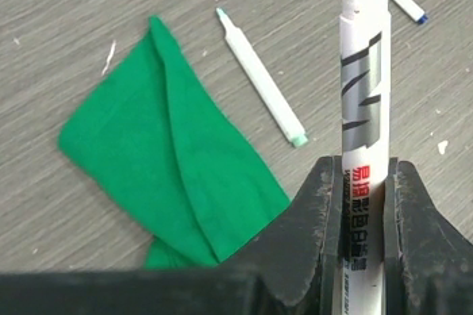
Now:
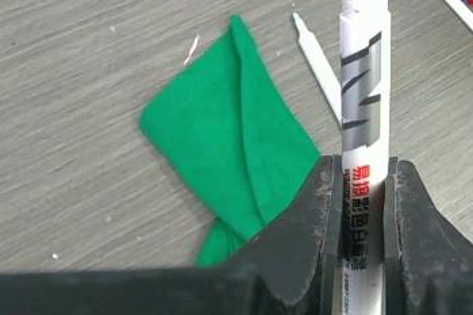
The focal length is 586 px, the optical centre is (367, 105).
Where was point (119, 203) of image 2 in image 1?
[45, 232]
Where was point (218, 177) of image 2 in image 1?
[151, 193]
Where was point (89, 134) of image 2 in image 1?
[3, 161]
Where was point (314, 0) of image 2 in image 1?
out of view
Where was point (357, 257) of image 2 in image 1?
moved
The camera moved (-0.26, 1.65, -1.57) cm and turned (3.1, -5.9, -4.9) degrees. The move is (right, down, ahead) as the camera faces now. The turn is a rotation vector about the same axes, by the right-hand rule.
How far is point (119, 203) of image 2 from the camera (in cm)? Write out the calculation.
In image 1: (45, 232)
Lens distortion: small
Without the rotation = (45, 232) rotated by (-3.1, 5.9, 4.9) degrees = (106, 234)
Parallax in y = 234 − 203 = 31 px
Pixels from centre = 234 − 105 = 129 px
Depth = (focal length × move down − pixels from centre × move ahead) / parallax = (586 × 1.65 − 129 × (-1.57)) / 31 = (966.9 − (-202.53)) / 31 = 1169.43 / 31 = 37.7 cm
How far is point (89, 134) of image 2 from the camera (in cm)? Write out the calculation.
In image 1: (3, 161)
Lens distortion: small
Without the rotation = (3, 161) rotated by (-3.1, 5.9, 4.9) degrees = (76, 162)
Parallax in y = 162 − 134 = 28 px
Pixels from centre = 162 − 105 = 57 px
Depth = (focal length × move down − pixels from centre × move ahead) / parallax = (586 × 1.65 − 57 × (-1.57)) / 28 = (966.9 − (-89.49)) / 28 = 1056.39 / 28 = 37.7 cm
